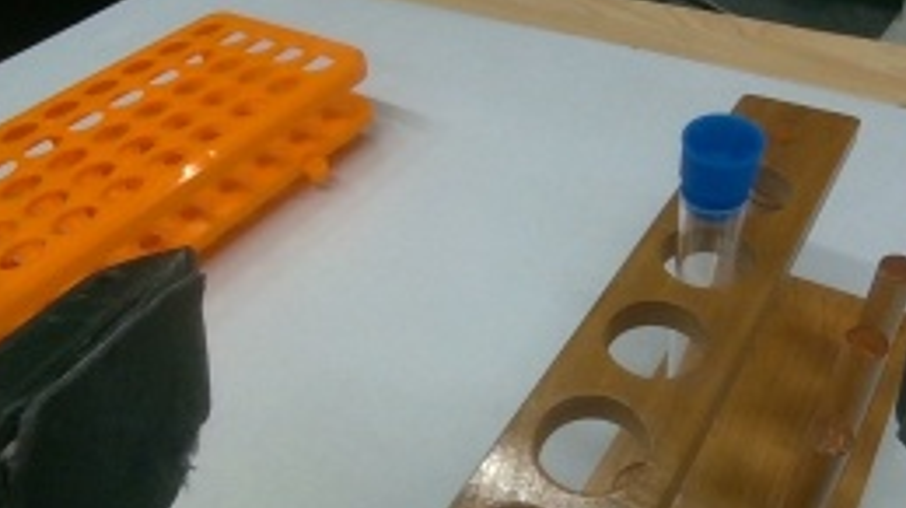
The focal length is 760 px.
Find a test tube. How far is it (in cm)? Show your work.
Position in the image: (718, 134)
Endpoints: (679, 197), (746, 201)
Size in the image = sqrt((746 - 679)^2 + (201 - 197)^2) = 67 px
Real size ≈ 1.3 cm
Depth = focal length * real size / size in the image = 760 * 1.3 / 67 = 14.7 cm
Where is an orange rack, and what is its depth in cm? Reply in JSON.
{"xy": [145, 162], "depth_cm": 32.2}
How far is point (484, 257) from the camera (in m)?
0.323
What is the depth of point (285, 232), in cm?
35.2
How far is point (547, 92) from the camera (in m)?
0.414
